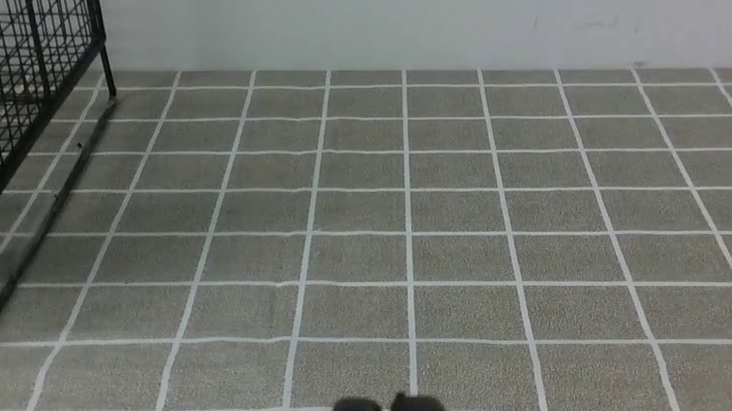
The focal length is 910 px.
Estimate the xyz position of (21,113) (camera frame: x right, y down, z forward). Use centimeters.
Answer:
(-20.2, -5.4, 53.3)

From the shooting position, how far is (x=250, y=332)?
384 millimetres

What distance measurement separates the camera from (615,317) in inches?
15.25

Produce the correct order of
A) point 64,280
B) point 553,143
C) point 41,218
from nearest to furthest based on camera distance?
point 64,280
point 41,218
point 553,143

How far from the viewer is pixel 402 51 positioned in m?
0.59

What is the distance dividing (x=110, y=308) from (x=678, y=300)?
24.9cm

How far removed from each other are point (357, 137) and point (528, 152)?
9.7 cm

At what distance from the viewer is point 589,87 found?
0.57 m

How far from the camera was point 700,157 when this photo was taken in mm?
497

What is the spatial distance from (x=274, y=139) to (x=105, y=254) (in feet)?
0.43

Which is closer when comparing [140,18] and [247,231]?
[247,231]

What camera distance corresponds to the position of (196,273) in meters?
0.42

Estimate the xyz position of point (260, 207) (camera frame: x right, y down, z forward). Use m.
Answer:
(-0.054, 0.001, 0.466)

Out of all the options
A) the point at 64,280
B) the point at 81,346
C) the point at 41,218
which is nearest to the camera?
the point at 81,346

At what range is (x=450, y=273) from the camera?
416 mm

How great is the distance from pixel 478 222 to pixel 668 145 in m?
0.13

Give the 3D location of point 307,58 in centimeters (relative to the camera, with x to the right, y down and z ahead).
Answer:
(-3.8, -9.7, 59.8)

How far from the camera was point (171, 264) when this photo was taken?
42.6 cm

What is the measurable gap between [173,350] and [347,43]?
281 mm

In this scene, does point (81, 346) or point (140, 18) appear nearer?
point (81, 346)

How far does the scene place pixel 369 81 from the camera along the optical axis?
0.59m

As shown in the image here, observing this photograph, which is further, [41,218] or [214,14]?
[214,14]
